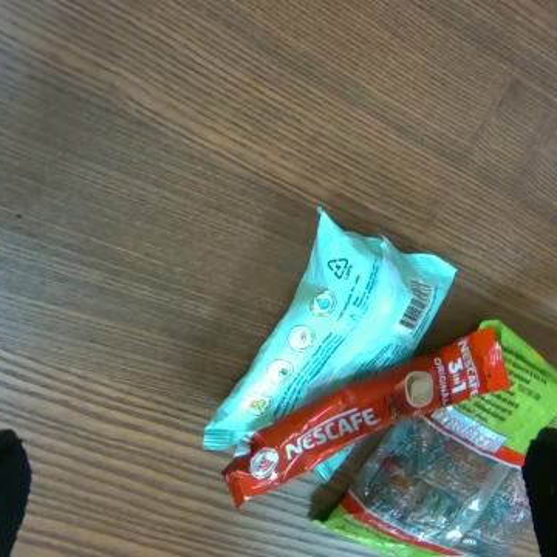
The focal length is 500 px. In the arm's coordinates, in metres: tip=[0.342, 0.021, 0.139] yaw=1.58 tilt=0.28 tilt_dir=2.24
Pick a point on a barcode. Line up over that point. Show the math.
Barcode: at (421, 288)
Spot straight below the gripper: (204, 261)
Gap right in the picture ≈ 0.102 m
Gap up in the picture ≈ -0.012 m
Picture right, in the arm's axes = (cos(yaw), sin(yaw)) = (cos(1.58), sin(1.58)) = (-0.009, 1.000)
Picture up, in the arm's axes = (-sin(yaw), cos(yaw)) = (-1.000, -0.009)
Move = gap right × picture right + gap up × picture up = 0.102 × (-0.009, 1.000) + (-0.012) × (-1.000, -0.009) = (0.011, 0.102) m
Goal = tip + move = (0.342, 0.021) + (0.011, 0.102) = (0.353, 0.123) m
Length of the move = √(0.011² + 0.102²) = 0.103 m
Lined up before the move (within 0.02 m)? 0.103 ≥ 0.02, so no
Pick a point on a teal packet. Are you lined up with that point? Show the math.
Teal packet: at (351, 327)
Spot straight below the gripper: (204, 261)
Gap right in the picture ≈ 0.064 m
Gap up in the picture ≈ -0.026 m
Picture right, in the arm's axes = (cos(yaw), sin(yaw)) = (cos(1.58), sin(1.58)) = (-0.009, 1.000)
Picture up, in the arm's axes = (-sin(yaw), cos(yaw)) = (-1.000, -0.009)
Move = gap right × picture right + gap up × picture up = 0.064 × (-0.009, 1.000) + (-0.026) × (-1.000, -0.009) = (0.025, 0.064) m
Goal = tip + move = (0.342, 0.021) + (0.025, 0.064) = (0.367, 0.085) m
Length of the move = √(0.025² + 0.064²) = 0.069 m
Lined up (within 0.02 m)? 0.069 ≥ 0.02, so no
